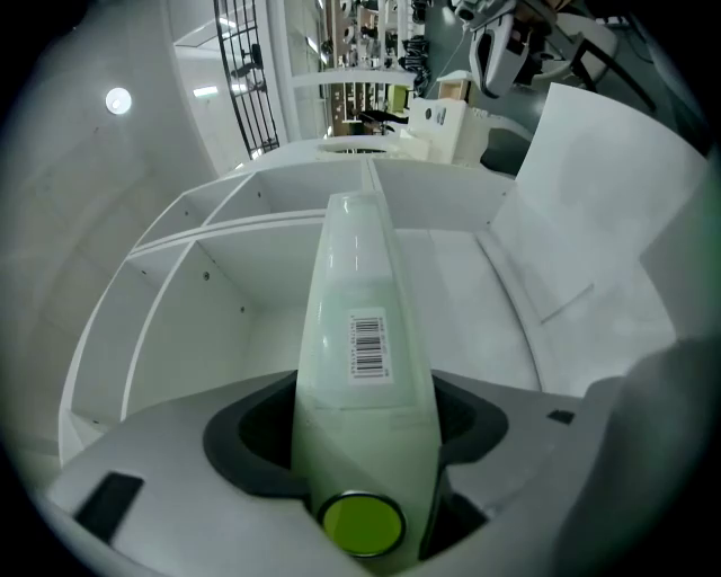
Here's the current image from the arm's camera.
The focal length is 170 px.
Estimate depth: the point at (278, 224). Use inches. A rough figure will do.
9 inches
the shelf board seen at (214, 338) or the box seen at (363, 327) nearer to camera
the box
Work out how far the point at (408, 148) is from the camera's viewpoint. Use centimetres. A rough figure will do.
105 centimetres
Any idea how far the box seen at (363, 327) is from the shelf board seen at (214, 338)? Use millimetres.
311 millimetres
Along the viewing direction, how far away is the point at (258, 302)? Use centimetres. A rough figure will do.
38 centimetres
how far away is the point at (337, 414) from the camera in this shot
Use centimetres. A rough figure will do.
7 centimetres
